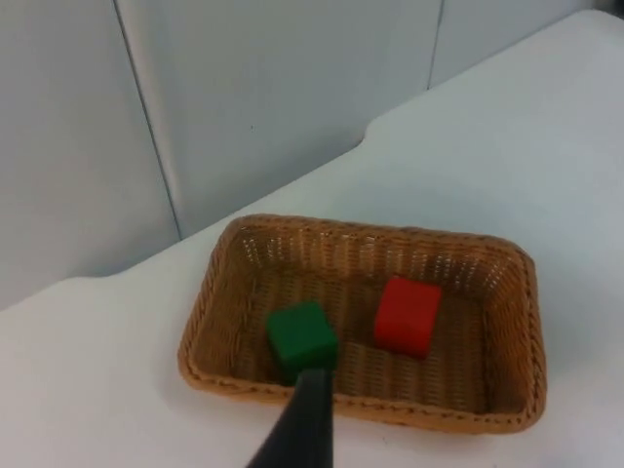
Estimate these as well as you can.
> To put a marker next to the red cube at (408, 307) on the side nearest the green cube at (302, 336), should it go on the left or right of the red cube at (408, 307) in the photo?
Left
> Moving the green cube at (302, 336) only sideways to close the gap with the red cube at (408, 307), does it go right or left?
Right
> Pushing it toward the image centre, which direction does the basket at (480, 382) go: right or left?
Left
